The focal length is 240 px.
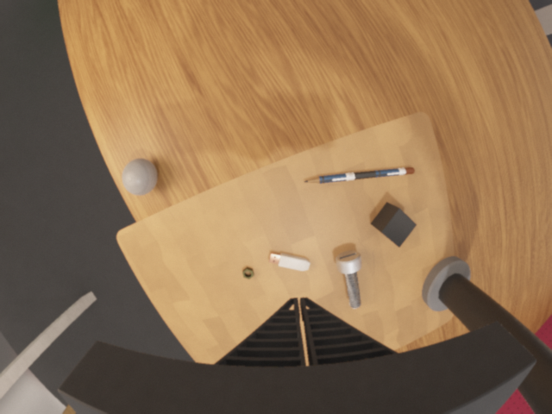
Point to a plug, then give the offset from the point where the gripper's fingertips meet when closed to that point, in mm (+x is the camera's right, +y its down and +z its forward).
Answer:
(290, 261), offset (5, 15, 160)

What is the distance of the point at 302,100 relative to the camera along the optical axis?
0.814ft

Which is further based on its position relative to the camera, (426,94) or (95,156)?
(95,156)

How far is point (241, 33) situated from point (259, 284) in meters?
0.309

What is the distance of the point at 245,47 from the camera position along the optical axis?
0.233m

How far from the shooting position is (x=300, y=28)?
0.746ft

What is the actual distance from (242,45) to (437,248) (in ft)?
1.216

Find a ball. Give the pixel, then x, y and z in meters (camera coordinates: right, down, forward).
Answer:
[140, 177], at (-0.144, -0.031, 0.226)

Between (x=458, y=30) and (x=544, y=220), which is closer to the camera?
(x=458, y=30)

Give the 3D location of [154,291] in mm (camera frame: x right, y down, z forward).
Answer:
(-173, 120, 299)

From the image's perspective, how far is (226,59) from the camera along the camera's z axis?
0.236m

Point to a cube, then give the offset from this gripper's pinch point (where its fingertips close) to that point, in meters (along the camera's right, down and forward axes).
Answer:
[393,223], offset (0.118, -0.031, 0.124)

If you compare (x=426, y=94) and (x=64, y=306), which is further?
(x=64, y=306)

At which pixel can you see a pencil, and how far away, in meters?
[361,175], 0.259 meters

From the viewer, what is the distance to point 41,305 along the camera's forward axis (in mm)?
1243

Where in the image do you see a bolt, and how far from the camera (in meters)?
(350,266), 0.259 meters

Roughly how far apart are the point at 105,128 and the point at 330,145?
287 mm

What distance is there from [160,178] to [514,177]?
54.8 cm

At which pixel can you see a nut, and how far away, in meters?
(247, 275), 0.290 meters

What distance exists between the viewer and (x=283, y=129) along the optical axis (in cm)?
25.5

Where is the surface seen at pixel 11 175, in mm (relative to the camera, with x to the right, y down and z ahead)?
(-1977, -235, 999)

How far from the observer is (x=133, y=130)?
0.825 ft

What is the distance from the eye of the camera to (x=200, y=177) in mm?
266
